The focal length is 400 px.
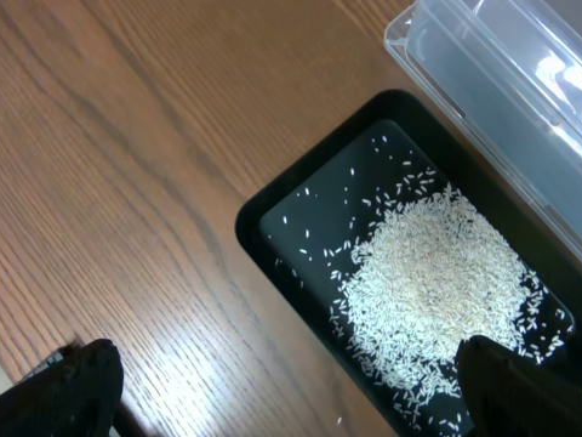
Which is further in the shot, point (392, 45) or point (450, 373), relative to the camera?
point (392, 45)

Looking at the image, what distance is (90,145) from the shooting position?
0.363 m

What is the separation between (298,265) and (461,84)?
209 mm

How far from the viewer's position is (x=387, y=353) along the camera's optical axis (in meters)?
0.331

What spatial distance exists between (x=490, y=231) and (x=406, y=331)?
114 mm

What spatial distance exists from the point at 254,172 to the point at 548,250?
0.852 feet

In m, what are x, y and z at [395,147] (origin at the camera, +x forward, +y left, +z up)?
(0.356, -0.094, 0.064)

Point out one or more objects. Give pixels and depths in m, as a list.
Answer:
- rice [435, 285]: 0.338 m
- black tray [273, 225]: 0.347 m

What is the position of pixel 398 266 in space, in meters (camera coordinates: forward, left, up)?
(0.341, -0.093, -0.041)

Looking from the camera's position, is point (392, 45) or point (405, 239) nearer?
point (405, 239)

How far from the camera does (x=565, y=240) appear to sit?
13.43 inches

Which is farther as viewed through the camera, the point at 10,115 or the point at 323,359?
the point at 10,115

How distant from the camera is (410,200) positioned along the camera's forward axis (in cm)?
34.9

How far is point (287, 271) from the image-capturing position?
1.121 feet

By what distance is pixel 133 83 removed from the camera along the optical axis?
37.1cm

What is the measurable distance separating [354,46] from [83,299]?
0.339 meters

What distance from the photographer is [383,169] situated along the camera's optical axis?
0.353 m

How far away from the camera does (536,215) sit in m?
0.344
